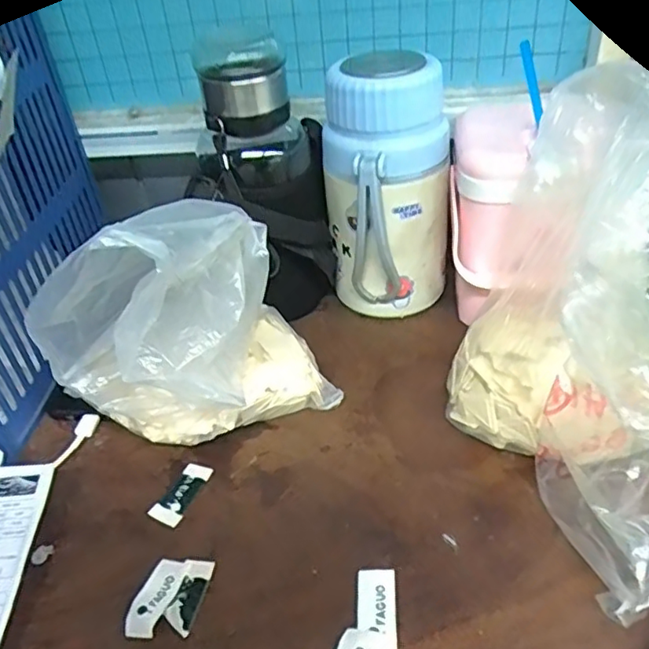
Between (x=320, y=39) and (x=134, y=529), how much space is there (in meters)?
0.397

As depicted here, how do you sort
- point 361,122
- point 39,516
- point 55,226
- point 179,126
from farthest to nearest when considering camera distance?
1. point 179,126
2. point 55,226
3. point 361,122
4. point 39,516

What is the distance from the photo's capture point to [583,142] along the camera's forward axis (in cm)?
35.9

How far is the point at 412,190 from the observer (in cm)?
44.2

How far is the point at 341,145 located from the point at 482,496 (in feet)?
0.855

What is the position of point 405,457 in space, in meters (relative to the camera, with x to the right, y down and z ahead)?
(0.054, 0.089, 0.405)

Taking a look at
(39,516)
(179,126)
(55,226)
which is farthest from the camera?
(179,126)

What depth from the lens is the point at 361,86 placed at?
41.1cm

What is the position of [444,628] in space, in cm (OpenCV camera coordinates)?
(6.2, 15.8, 31.4)

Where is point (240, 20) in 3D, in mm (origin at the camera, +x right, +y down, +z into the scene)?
(-67, -244, 484)

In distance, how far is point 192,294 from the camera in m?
0.336

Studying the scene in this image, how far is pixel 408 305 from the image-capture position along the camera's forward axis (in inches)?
19.80

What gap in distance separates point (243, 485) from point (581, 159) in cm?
29.2

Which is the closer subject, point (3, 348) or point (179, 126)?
point (3, 348)

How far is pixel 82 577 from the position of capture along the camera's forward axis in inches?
13.90

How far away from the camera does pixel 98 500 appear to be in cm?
39.2

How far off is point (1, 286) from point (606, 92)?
0.401 m

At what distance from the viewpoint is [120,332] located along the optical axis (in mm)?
316

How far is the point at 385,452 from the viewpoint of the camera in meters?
0.407

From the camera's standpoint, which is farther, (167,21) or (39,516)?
(167,21)

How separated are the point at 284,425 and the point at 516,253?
199 mm

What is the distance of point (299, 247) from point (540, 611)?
0.925 ft

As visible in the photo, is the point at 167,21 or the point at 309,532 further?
the point at 167,21
